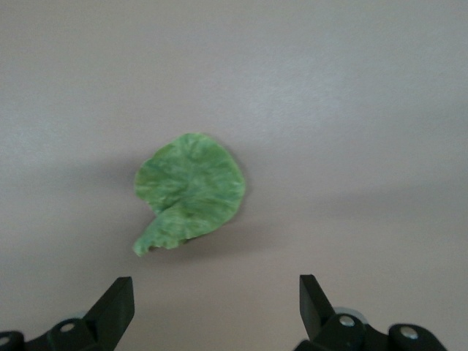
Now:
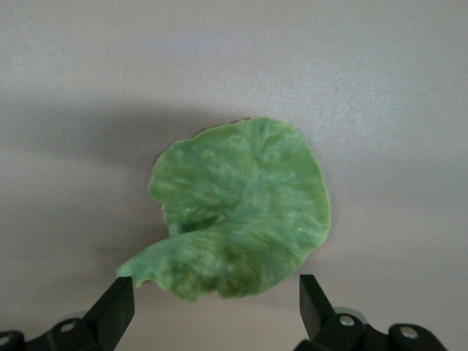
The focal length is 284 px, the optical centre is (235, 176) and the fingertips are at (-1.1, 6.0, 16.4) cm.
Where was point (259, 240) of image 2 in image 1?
[205, 203]
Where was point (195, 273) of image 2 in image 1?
[172, 230]
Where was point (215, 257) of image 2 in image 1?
[180, 217]
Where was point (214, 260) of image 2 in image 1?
[180, 219]
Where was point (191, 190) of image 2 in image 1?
[159, 186]
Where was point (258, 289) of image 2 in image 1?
[210, 229]
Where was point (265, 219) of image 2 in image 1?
[205, 190]
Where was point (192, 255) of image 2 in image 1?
[169, 221]
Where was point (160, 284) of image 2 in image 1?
[157, 245]
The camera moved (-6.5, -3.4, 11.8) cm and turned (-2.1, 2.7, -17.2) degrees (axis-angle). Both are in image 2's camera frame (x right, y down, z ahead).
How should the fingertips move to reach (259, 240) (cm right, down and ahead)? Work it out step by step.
Match in image 1: (205, 203)
Lens distortion: small
Corrected for the turn = (205, 203) rotated by (2.1, -2.7, 17.2) degrees = (187, 181)
Shift in x = 187 - 259 = -72 px
Pixels from centre = 187 - 235 = -48 px
Depth = (focal length · move right - pixels from centre · move ahead) / shift = (284 · (-6.5) - (-48) · 11.8) / (-72) = (-1846 - (-566.4)) / (-72) = -1279.6 / (-72) = 17.8 cm
Right of the camera = (x - centre x) · depth / focal length = (259 - 235) · 17.8 / 284 = 1.5 cm
Down from the camera = (y - centre y) · depth / focal length = (240 - 176) · 17.8 / 284 = 4.0 cm
From the fingertips = (right, down, depth) - fingertips = (1.5, 4.0, 17.8) - (-1.1, 6.0, 16.4) = (2.6, -2.0, 1.4) cm
Is that point where the fingertips would close? no
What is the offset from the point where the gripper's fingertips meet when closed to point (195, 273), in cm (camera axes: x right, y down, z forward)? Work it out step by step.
Match in image 1: (172, 230)
Lens distortion: small
Corrected for the turn = (172, 230) rotated by (2.1, -2.7, 17.2) degrees = (147, 197)
Shift in y = 197 - 273 = -76 px
Pixels from centre = 197 - 176 = 21 px
Depth = (focal length · move down - pixels from centre · move ahead) / shift = (284 · (-3.4) - 21 · 11.8) / (-76) = (-965.6 - 247.8) / (-76) = -1213.4 / (-76) = 16.0 cm
Right of the camera = (x - centre x) · depth / focal length = (195 - 235) · 16.0 / 284 = -2.3 cm
Down from the camera = (y - centre y) · depth / focal length = (273 - 176) · 16.0 / 284 = 5.5 cm
From the fingertips = (right, down, depth) - fingertips = (-2.3, 5.5, 16.0) - (-1.1, 6.0, 16.4) = (-1.2, -0.5, -0.4) cm
Is that point where the fingertips would close? yes
